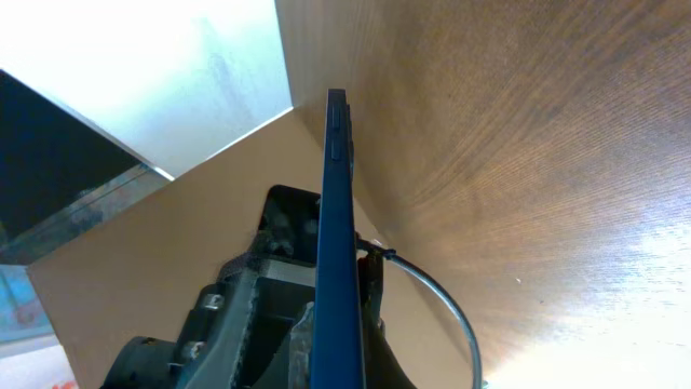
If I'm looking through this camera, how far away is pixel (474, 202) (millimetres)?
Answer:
~379 millimetres
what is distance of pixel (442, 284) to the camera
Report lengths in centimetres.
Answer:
~64.4 centimetres
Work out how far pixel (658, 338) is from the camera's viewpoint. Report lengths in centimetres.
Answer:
~25.3 centimetres
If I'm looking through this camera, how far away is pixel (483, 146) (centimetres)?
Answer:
~31.2 centimetres
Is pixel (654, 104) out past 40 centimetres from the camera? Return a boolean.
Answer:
False
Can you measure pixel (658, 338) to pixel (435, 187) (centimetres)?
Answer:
~24.8 centimetres
